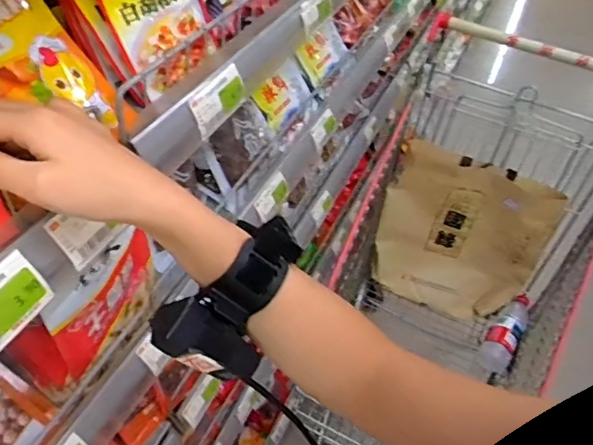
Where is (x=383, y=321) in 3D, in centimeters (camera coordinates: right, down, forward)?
(20.4, 23.2, 128.2)

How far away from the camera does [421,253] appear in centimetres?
130.9

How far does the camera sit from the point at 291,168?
0.969 m

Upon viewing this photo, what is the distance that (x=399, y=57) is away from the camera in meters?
1.458

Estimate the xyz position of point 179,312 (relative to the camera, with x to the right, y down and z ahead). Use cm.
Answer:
(-7.2, 5.5, 33.2)

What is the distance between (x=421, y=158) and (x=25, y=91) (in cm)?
92.6

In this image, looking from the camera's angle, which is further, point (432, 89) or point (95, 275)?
point (432, 89)

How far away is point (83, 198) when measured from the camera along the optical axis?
30.4 cm

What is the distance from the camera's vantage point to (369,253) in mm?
1302

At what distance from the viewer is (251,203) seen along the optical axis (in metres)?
0.712

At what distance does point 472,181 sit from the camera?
117.2 centimetres

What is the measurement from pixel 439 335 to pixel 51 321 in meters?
1.011

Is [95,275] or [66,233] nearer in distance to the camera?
[66,233]

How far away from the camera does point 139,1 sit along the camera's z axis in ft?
1.431

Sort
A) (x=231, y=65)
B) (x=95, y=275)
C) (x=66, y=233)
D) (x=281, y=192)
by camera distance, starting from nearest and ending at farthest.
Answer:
1. (x=66, y=233)
2. (x=95, y=275)
3. (x=231, y=65)
4. (x=281, y=192)

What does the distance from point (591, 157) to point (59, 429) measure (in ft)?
3.620

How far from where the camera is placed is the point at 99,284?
0.460 meters

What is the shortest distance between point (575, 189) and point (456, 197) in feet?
0.944

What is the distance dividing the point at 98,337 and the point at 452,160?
888 mm

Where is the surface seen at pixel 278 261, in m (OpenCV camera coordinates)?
(-0.012, 0.025, 0.355)

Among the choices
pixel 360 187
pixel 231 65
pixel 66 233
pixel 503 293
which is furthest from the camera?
pixel 360 187

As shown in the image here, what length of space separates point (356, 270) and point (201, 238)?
1009 millimetres
